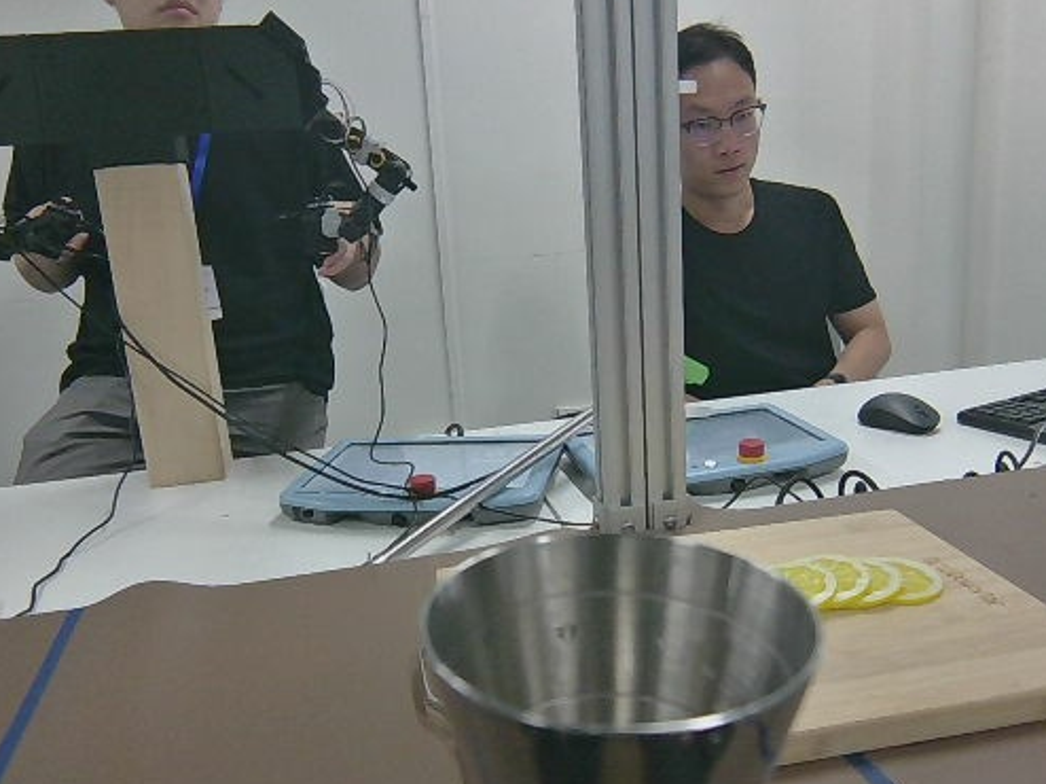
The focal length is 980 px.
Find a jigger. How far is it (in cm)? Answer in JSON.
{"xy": [615, 676], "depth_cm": 14.2}
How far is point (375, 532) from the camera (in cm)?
104.9
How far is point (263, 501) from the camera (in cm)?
117.6
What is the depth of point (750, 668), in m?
0.13
